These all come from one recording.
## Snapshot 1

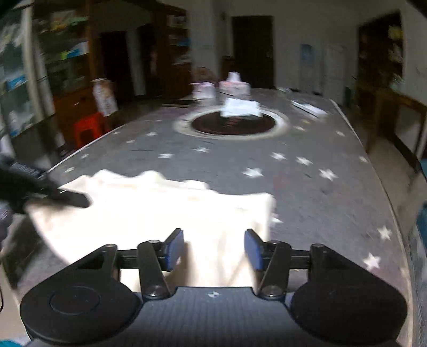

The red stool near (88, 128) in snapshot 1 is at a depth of 164 cm.
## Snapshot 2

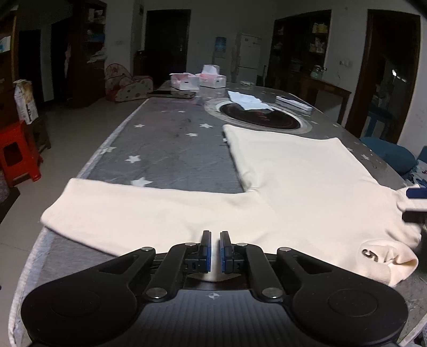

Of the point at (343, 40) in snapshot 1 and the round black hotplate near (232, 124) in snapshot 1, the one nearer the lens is the round black hotplate near (232, 124) in snapshot 1.
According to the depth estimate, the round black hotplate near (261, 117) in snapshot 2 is 50 cm from the camera.
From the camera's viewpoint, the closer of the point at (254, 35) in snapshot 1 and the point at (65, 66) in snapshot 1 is the point at (65, 66) in snapshot 1.
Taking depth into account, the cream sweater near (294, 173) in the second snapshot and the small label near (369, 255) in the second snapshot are 16 cm apart.
